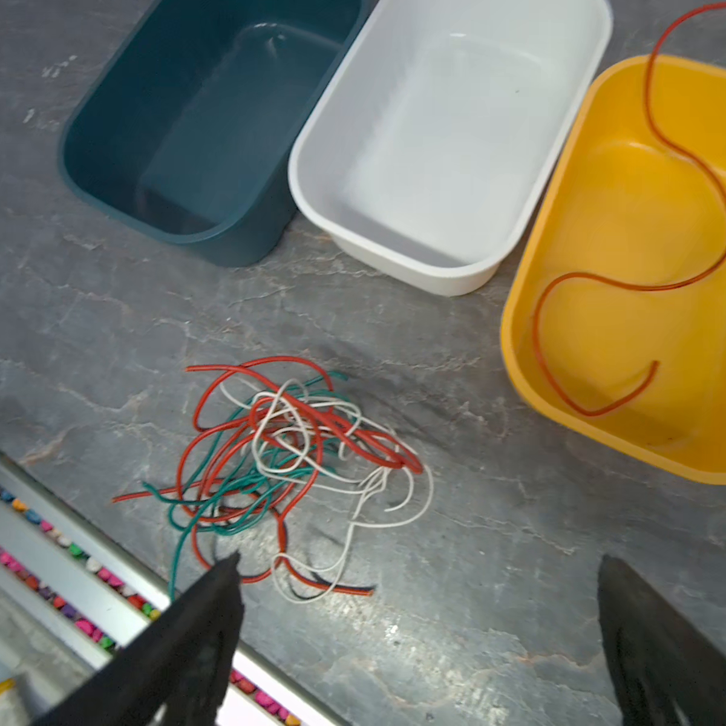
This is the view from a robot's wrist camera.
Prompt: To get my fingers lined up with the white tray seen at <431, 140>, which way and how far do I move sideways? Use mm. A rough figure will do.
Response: Right by 14 mm

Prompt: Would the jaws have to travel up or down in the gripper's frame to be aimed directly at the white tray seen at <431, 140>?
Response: Up

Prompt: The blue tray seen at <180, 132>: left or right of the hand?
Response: Left

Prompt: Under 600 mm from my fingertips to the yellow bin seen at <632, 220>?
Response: Yep

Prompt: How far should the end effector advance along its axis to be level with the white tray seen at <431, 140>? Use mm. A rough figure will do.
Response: 319 mm

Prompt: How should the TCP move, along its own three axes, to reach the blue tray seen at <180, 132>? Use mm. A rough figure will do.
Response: Left by 208 mm, up by 86 mm, forward by 346 mm

